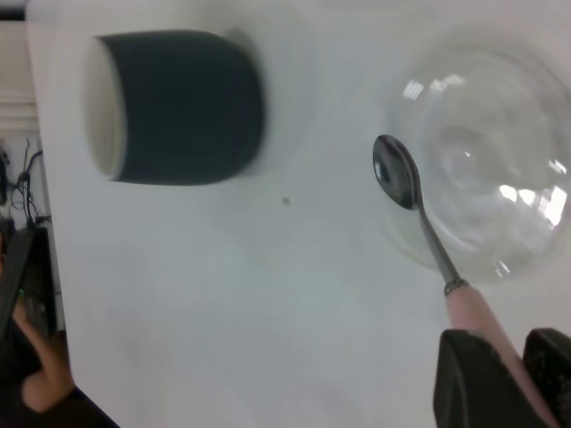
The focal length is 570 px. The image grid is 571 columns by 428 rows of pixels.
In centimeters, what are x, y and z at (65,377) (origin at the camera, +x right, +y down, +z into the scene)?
(-68.2, 50.9, 177.2)

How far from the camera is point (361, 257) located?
29.4 cm

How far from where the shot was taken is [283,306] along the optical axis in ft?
1.191

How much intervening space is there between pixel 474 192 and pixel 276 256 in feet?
0.519

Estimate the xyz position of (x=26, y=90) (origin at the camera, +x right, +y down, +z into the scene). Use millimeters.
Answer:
(-404, -193, 895)

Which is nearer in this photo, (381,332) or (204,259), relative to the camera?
(381,332)

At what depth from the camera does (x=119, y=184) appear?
1.998 feet

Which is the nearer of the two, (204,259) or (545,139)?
(545,139)

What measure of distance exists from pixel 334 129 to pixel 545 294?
0.132 metres

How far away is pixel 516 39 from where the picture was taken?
0.206 metres

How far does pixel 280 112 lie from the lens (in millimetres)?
335

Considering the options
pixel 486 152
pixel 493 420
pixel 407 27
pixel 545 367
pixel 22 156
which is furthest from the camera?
pixel 22 156

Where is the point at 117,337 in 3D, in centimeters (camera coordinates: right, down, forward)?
(-20.0, 14.8, 68.3)

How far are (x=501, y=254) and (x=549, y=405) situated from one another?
11.6 cm

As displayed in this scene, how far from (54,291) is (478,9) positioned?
1.308 m

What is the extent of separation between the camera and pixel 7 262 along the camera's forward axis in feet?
4.962

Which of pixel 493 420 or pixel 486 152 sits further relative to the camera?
pixel 486 152

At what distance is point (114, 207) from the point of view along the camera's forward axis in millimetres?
636

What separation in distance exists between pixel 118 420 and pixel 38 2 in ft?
1.925

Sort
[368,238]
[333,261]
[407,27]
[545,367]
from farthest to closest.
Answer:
1. [333,261]
2. [368,238]
3. [407,27]
4. [545,367]

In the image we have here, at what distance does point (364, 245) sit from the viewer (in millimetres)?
290

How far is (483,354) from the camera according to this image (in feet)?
0.365
